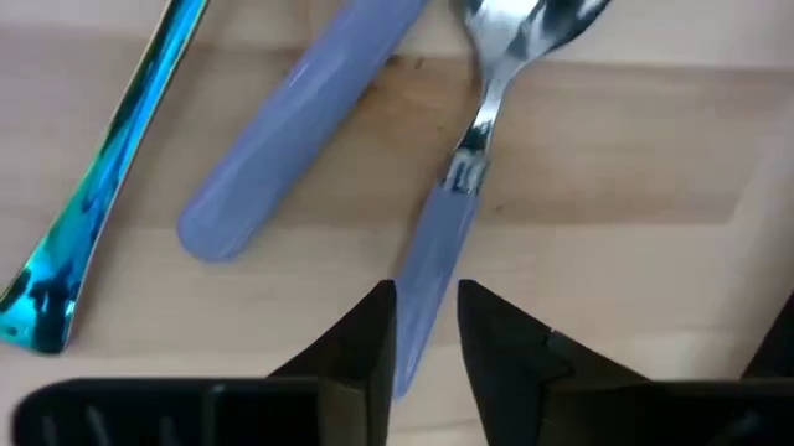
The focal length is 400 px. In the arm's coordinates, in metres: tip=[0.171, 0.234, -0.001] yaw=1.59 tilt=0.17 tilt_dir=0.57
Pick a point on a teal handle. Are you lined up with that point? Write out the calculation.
Teal handle: pixel (113, 162)
Where the gripper would land: (429, 282)
Error right in the picture ≈ -0.073 m
Error up in the picture ≈ 0.037 m
Picture right, in the arm's axes = (cos(yaw), sin(yaw)) = (cos(1.59), sin(1.59)) = (-0.019, 1.000)
Picture up, in the arm's axes = (-sin(yaw), cos(yaw)) = (-1.000, -0.019)
Move = error right × picture right + error up × picture up = -0.073 × (-0.019, 1.000) + 0.037 × (-1.000, -0.019) = (-0.036, -0.074) m
Target = tip + move = (0.171, 0.234) + (-0.036, -0.074) = (0.135, 0.160) m
Distance to move = √((-0.036)² + (-0.074)²) = 0.082 m
Lined up (within 0.02 m)? 0.082 ≥ 0.02, so no
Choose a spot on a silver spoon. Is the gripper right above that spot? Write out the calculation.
Silver spoon: pixel (462, 186)
Where the gripper would land: (429, 282)
Error right in the picture ≈ 0.009 m
Error up in the picture ≈ 0.027 m
Picture right, in the arm's axes = (cos(yaw), sin(yaw)) = (cos(1.59), sin(1.59)) = (-0.019, 1.000)
Picture up, in the arm's axes = (-sin(yaw), cos(yaw)) = (-1.000, -0.019)
Move = error right × picture right + error up × picture up = 0.009 × (-0.019, 1.000) + 0.027 × (-1.000, -0.019) = (-0.027, 0.008) m
Target = tip + move = (0.171, 0.234) + (-0.027, 0.008) = (0.144, 0.242) m
Distance to move = √((-0.027)² + 0.008²) = 0.028 m
Lined up (within 0.02 m)? 0.028 ≥ 0.02, so no
